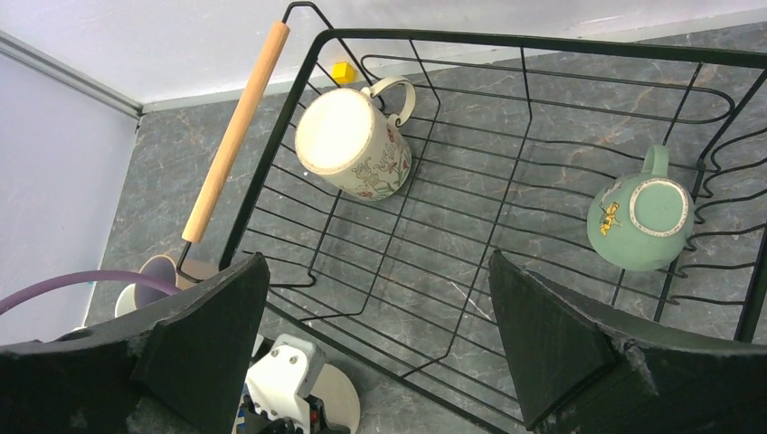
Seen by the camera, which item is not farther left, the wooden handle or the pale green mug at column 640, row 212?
The pale green mug.

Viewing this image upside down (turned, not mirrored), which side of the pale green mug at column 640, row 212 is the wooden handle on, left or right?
Right.

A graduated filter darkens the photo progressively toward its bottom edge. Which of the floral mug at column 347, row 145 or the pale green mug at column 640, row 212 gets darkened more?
The pale green mug.

